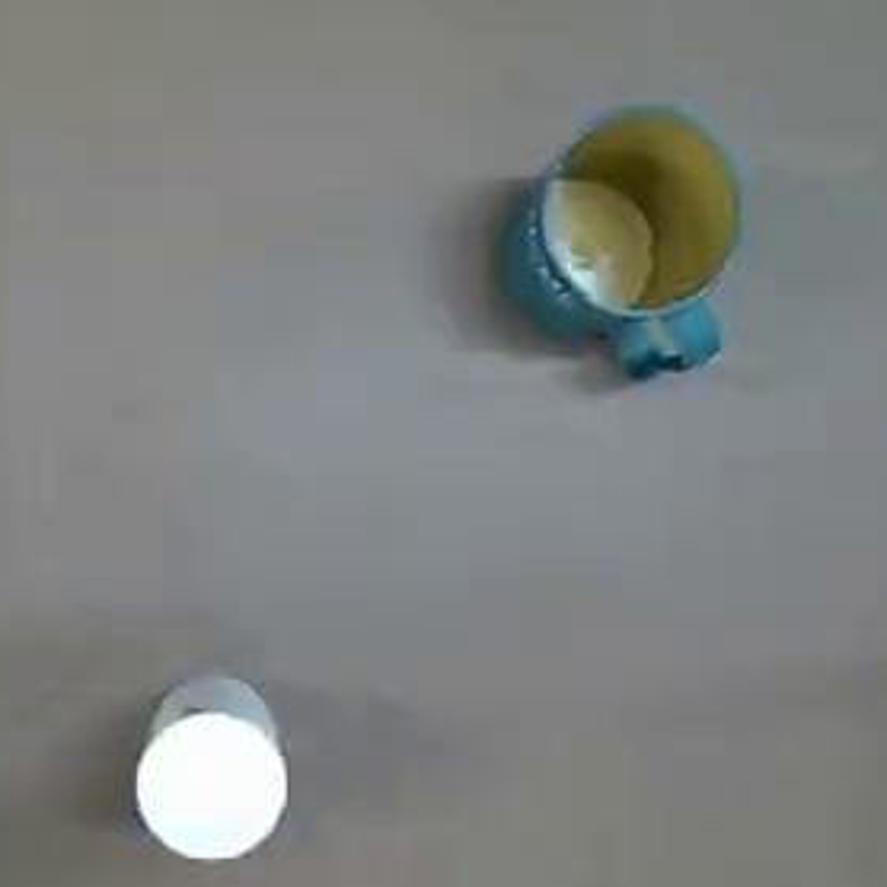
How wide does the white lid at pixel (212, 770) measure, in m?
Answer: Roughly 0.057 meters
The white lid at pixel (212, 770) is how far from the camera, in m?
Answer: Roughly 0.480 meters
